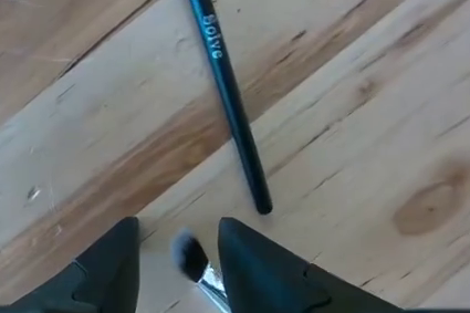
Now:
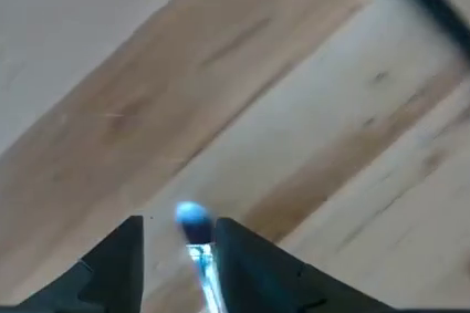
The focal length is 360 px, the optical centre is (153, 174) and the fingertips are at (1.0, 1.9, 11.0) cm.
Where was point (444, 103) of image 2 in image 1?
[383, 22]
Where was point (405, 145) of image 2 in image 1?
[337, 67]
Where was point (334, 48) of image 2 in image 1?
out of view
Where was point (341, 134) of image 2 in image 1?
[267, 44]
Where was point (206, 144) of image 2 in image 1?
[98, 40]
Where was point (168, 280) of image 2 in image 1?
[49, 211]
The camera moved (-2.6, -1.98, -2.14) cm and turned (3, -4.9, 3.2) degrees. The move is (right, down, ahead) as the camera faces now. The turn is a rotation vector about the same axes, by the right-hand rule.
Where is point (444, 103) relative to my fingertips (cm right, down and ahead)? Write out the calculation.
Same point in image 1: (383, 22)
Lens distortion: small
Without the rotation = (383, 22) rotated by (-3, 4.9, -3.2) degrees = (414, 22)
Disparity in y = 22 - 103 = -81 px
Pixels from centre = 22 - 174 = -152 px
Depth = (focal length × move down - pixels from centre × move ahead) / disparity = (360 × (-1.98) - (-152) × (-2.14)) / (-81) = (-712.8 - 325.28) / (-81) = -1038.08 / (-81) = 12.8 cm
Right of the camera ≈ 10.5 cm
Down from the camera ≈ -2.6 cm
From the fingertips = (right, down, depth) - fingertips = (10.5, -2.6, 12.8) - (1.0, 1.9, 11.0) = (9.5, -4.5, 1.8) cm
If I closed now, would that point be between the fingertips? no
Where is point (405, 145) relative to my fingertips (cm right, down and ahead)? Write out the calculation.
Same point in image 1: (337, 67)
Lens distortion: small
Without the rotation = (337, 67) rotated by (-3, 4.9, -3.2) degrees = (368, 71)
Disparity in y = 71 - 145 = -74 px
Pixels from centre = 71 - 174 = -103 px
Depth = (focal length × move down - pixels from centre × move ahead) / disparity = (360 × (-1.98) - (-103) × (-2.14)) / (-74) = (-712.8 - 220.42) / (-74) = -933.22 / (-74) = 12.6 cm
Right of the camera ≈ 9.0 cm
Down from the camera ≈ -1.0 cm
From the fingertips = (right, down, depth) - fingertips = (9.0, -1.0, 12.6) - (1.0, 1.9, 11.0) = (8.0, -2.9, 1.6) cm
If I closed now, would that point be between the fingertips? no
